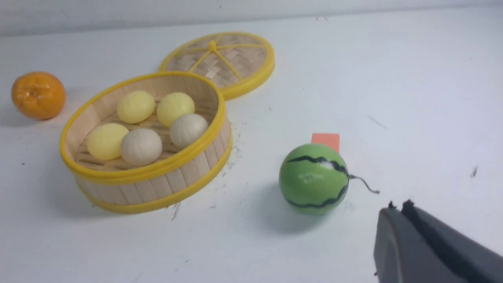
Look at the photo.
Input: Pulling the orange at column 37, row 92 to centre it in the picture: is the trailing edge its right or left side?
A. left
B. right
Output: A. left
Input: Would panning the wrist camera slightly right bring the steamer basket at column 128, row 189 nearer the image centre?
A. yes
B. no
Output: B. no
Input: If the camera had to dodge the steamer basket at column 128, row 189, which way should it dodge, left or right?
A. left
B. right
Output: B. right
Input: Which would take more wrapping paper to cover completely, the steamer basket at column 128, row 189 or the orange at column 37, row 92?
A. the orange
B. the steamer basket
Output: B. the steamer basket
